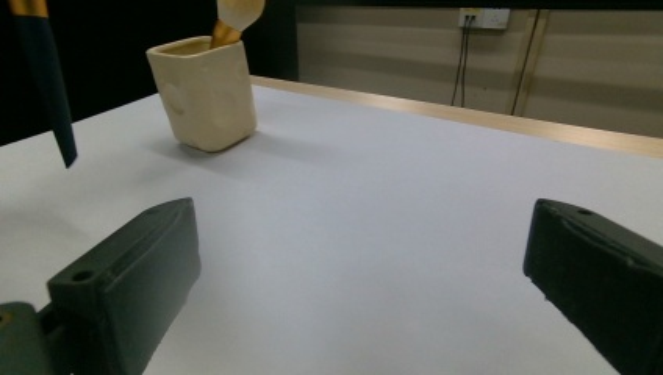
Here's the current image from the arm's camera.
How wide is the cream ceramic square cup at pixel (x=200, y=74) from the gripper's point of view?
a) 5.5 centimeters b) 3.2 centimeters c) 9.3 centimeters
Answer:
c
